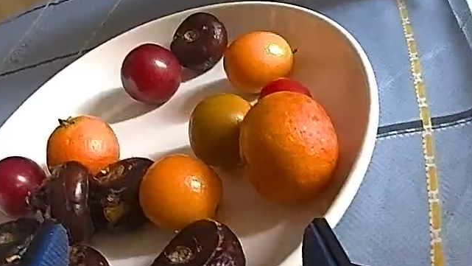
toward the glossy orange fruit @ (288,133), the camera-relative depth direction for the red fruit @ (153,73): closer
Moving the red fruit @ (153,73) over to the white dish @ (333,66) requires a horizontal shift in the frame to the right.
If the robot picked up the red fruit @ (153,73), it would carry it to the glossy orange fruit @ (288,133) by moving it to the right in the frame.
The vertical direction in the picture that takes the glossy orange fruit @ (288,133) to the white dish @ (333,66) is up.
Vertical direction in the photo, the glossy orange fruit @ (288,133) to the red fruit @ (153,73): up.
